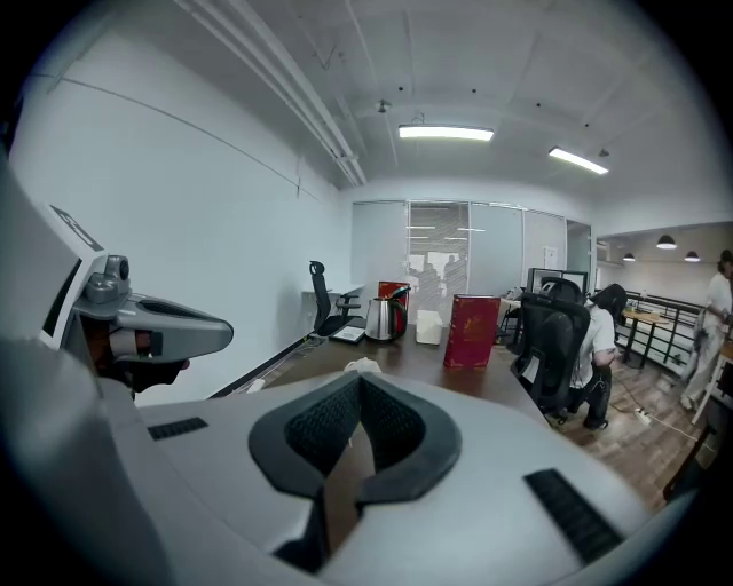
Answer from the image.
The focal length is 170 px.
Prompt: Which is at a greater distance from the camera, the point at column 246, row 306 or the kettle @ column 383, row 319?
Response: point at column 246, row 306

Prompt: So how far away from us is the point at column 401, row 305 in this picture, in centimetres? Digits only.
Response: 76.4

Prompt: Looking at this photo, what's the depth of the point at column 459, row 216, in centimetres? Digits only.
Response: 273.9

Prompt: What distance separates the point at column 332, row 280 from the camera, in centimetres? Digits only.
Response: 316.2

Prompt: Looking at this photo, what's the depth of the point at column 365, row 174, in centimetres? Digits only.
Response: 302.9

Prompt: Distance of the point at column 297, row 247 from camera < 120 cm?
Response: No.

